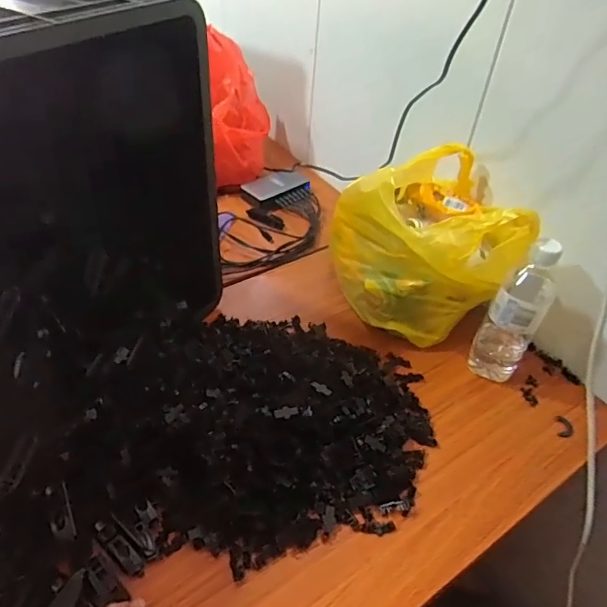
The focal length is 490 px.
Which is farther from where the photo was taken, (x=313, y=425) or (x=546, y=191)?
(x=546, y=191)

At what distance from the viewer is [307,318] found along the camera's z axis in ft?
2.644

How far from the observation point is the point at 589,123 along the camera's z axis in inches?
22.28

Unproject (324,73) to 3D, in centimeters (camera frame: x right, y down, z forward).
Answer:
(4.2, -45.6, 96.7)

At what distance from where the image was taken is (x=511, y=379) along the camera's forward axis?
0.671 metres

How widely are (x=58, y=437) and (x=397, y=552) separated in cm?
39.7

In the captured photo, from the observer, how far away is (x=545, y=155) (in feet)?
2.162

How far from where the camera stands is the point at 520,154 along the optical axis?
71.4 cm

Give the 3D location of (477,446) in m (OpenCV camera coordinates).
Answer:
(0.221, 0.181, 0.618)

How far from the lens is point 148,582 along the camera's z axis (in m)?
0.468

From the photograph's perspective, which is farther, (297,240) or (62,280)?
(297,240)

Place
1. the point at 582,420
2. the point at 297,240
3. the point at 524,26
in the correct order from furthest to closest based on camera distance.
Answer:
the point at 297,240 → the point at 524,26 → the point at 582,420

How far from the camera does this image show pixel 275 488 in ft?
1.678

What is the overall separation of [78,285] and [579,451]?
0.672 metres

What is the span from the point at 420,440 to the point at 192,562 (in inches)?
11.47

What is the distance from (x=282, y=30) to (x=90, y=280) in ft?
2.387

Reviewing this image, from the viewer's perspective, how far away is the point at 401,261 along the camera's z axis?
25.70 inches

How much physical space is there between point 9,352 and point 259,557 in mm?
395

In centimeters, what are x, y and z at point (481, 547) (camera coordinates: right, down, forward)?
(18.5, 25.3, 50.8)

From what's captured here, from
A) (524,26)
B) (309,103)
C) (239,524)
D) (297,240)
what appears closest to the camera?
(239,524)

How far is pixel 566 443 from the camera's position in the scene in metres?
0.600

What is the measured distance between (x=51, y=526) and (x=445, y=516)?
1.320ft

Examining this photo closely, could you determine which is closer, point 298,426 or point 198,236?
point 298,426
